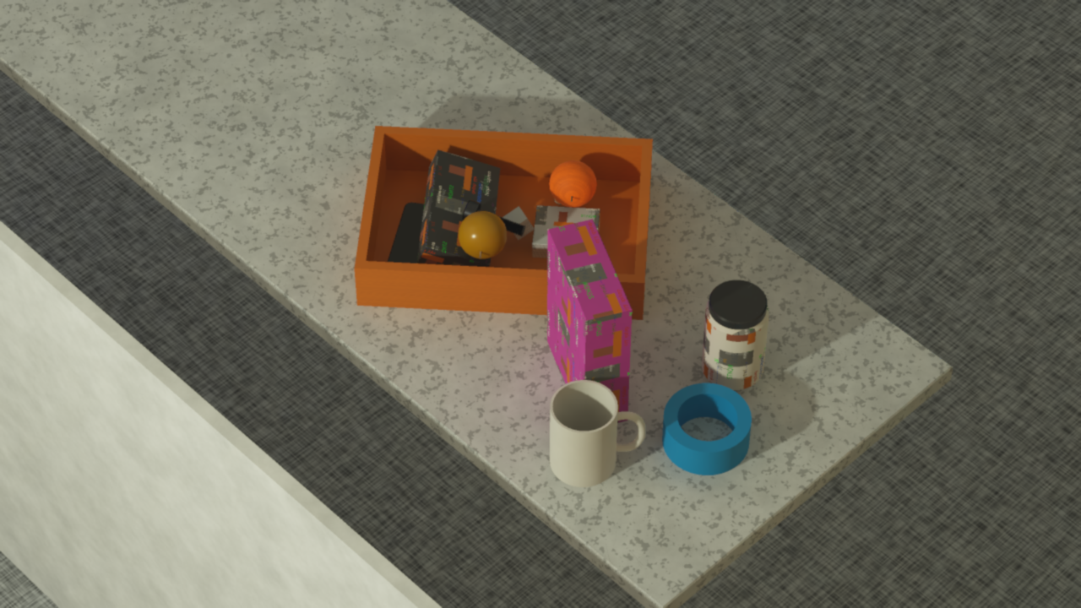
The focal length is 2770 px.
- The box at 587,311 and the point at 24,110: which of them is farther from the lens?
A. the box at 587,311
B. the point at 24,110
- B
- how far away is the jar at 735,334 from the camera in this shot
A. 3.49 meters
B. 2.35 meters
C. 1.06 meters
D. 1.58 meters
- A
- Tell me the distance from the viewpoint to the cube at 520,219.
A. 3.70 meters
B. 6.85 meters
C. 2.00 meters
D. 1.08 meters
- A
